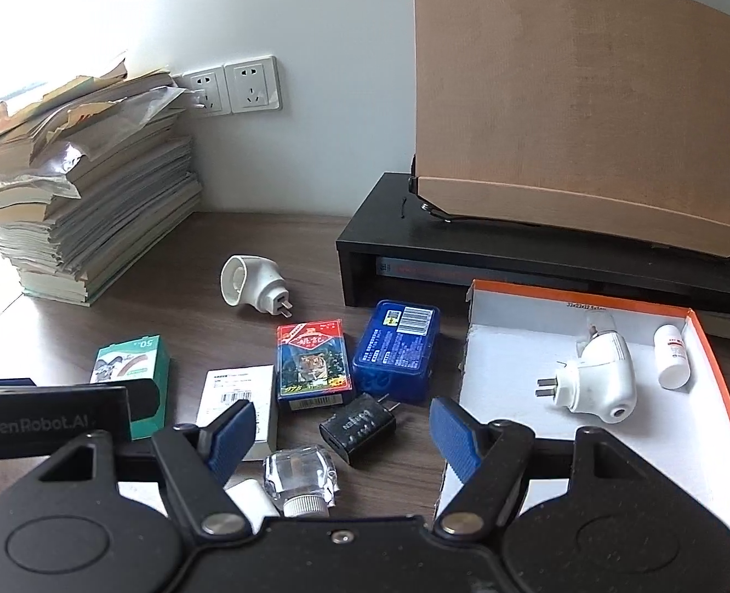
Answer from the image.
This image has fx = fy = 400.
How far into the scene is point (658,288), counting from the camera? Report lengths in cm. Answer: around 30.3 centimeters
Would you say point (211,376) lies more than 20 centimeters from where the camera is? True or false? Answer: true
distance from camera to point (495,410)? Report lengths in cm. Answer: around 29.9 centimeters
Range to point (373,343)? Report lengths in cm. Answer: around 32.9 centimeters
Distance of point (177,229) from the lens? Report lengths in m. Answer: around 0.618 meters
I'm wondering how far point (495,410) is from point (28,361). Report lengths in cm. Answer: around 52.1 centimeters
